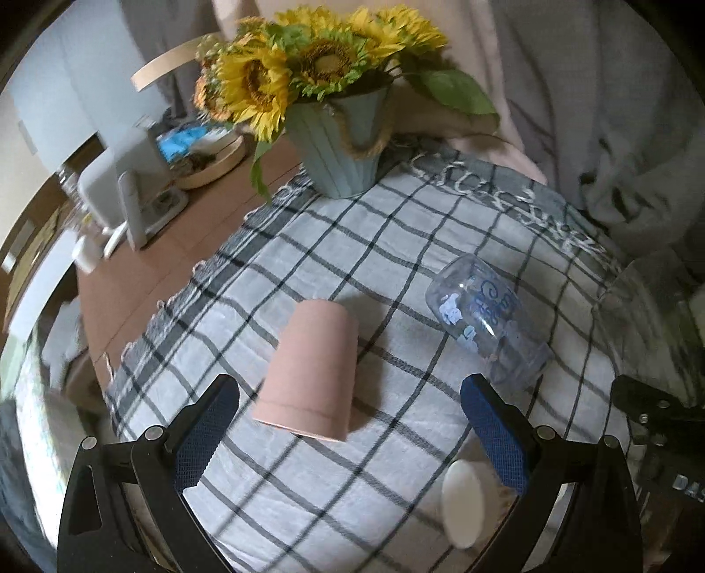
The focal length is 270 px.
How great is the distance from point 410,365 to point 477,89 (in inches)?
12.42

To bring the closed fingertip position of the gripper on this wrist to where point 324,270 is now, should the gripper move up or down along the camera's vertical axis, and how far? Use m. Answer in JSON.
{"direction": "up", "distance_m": 0.066}

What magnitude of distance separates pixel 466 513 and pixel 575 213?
0.389 meters

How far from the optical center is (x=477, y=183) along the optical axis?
33.7 cm

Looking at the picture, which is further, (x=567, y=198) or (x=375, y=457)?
(x=567, y=198)

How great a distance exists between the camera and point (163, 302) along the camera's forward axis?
1.017ft

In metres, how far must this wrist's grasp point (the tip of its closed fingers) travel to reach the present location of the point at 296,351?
0.073

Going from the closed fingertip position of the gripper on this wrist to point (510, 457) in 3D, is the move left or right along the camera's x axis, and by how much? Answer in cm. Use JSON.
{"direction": "right", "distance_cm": 4.9}

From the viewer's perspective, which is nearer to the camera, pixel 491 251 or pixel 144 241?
pixel 491 251

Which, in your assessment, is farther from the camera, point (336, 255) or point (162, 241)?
point (162, 241)

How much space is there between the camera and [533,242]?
294 millimetres

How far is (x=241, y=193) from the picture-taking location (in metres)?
0.415

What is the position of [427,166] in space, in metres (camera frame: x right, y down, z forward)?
(0.118, -0.202, 0.367)

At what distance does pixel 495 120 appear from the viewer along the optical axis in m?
0.244

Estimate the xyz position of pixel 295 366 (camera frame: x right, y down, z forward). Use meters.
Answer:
(-0.038, 0.048, 0.185)

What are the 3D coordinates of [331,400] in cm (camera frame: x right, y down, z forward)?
(-1.3, 7.0, 17.7)

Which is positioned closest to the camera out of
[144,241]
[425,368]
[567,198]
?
[425,368]

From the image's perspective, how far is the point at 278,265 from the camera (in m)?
0.314

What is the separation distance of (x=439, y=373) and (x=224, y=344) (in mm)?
222

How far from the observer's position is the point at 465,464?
0.155 meters

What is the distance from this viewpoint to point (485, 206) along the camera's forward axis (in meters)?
0.332

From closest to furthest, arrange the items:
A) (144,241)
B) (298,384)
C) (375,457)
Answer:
(298,384)
(375,457)
(144,241)

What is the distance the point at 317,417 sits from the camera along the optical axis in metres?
0.165

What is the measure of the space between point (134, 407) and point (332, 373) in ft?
0.885

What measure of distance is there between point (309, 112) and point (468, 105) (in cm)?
17.4

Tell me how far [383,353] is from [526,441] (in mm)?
192

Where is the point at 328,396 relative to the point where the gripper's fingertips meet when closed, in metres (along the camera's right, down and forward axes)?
(-0.015, 0.032, 0.046)
